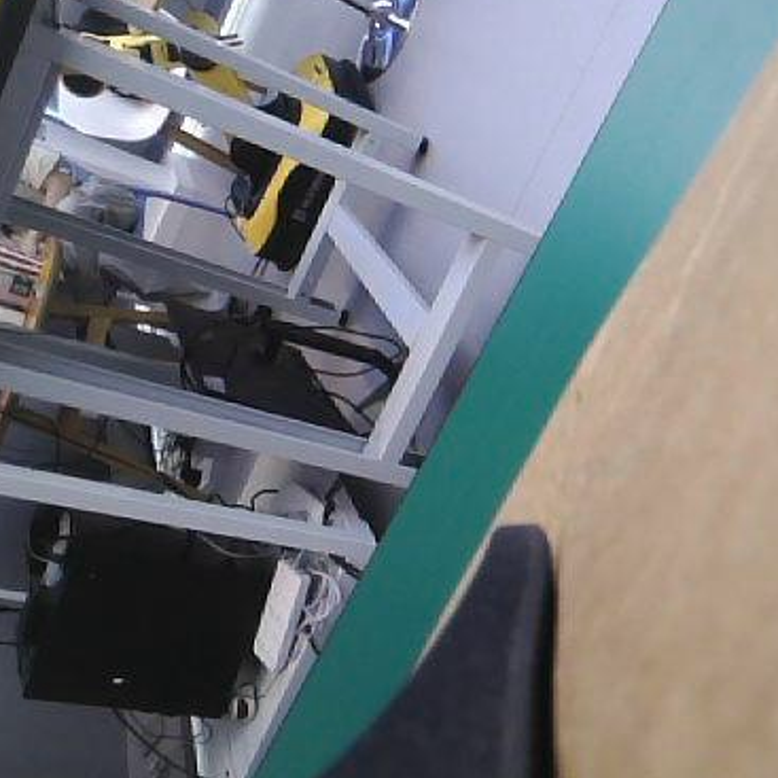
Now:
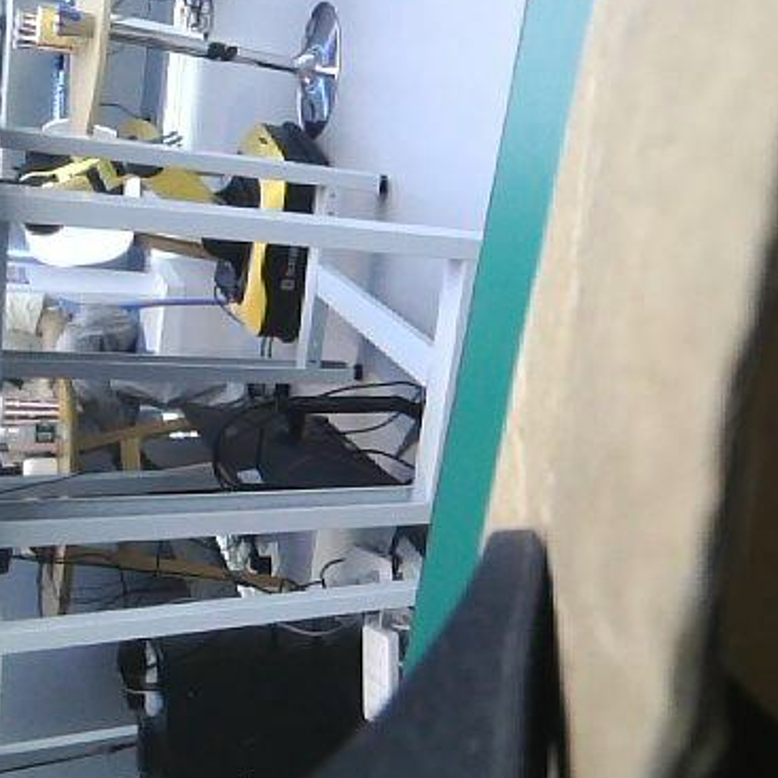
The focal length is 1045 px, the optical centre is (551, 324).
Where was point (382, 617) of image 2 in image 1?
[300, 558]
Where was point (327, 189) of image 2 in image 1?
[368, 134]
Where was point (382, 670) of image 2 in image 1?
[284, 610]
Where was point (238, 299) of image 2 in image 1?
[247, 215]
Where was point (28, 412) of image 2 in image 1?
[11, 261]
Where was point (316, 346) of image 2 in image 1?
[311, 281]
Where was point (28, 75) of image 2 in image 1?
out of view
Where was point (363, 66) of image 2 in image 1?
[437, 28]
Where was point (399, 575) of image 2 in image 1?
[330, 522]
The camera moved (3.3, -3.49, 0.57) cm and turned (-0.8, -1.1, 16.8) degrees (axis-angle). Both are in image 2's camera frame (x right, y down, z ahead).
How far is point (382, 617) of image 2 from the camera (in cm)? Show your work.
In image 1: (300, 558)
Lens distortion: small
Without the rotation = (300, 558) rotated by (0.8, 1.1, -16.8) degrees = (397, 601)
Shift in y = 601 - 617 = -16 px
Pixels from centre = 601 - 324 = 277 px
Depth = (focal length * move down - pixels from centre * move ahead) / shift = (1045 * (-3.49) - 277 * 0.57) / (-16) = (-3647.05 - 157.89) / (-16) = -3804.94 / (-16) = 237.8 cm
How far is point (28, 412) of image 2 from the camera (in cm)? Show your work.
In image 1: (11, 261)
Lens distortion: small
Without the rotation = (11, 261) rotated by (0.8, 1.1, -16.8) degrees = (39, 402)
Shift in x = 39 - 28 = 11 px
Pixels from centre = 39 - 551 = -512 px
Depth = (focal length * move right - pixels from centre * move ahead) / shift = (1045 * 3.3 - (-512) * 0.57) / 11 = (3448.5 - (-291.84)) / 11 = 3740.34 / 11 = 340.0 cm
